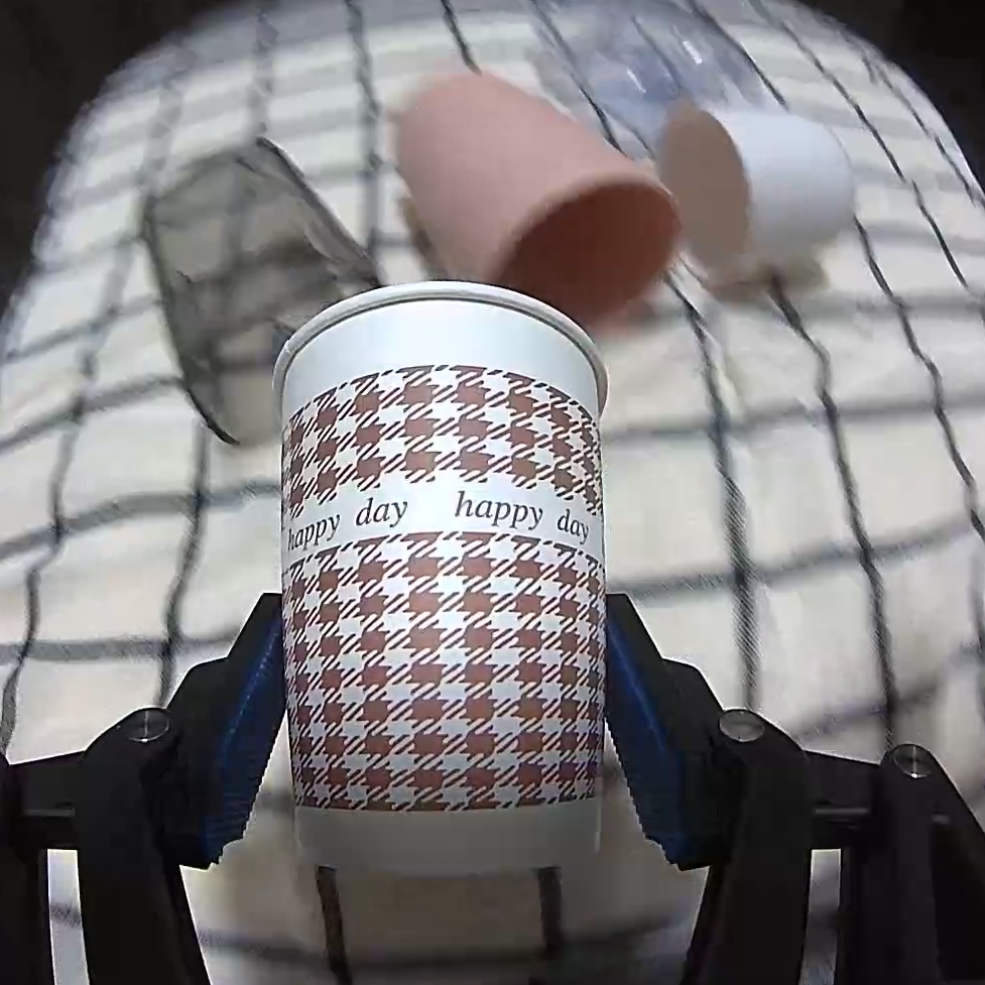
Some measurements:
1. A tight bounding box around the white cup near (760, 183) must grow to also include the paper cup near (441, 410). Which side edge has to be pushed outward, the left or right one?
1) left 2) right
1)
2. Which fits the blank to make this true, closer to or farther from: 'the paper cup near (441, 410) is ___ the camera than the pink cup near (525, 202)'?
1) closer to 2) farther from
1)
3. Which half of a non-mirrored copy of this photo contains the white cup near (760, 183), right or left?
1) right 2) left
1)
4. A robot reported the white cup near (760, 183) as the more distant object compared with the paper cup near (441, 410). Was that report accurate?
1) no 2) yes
2)
